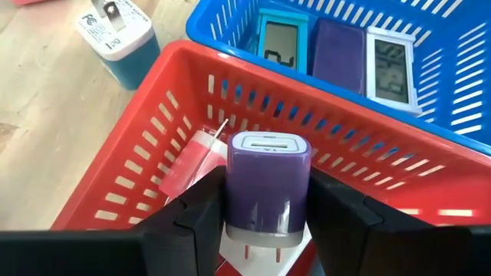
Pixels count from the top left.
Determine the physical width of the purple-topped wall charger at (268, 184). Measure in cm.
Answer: 2.7 cm
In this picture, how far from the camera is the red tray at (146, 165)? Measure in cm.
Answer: 11.2 cm
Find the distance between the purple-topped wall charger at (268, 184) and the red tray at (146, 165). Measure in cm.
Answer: 5.9 cm
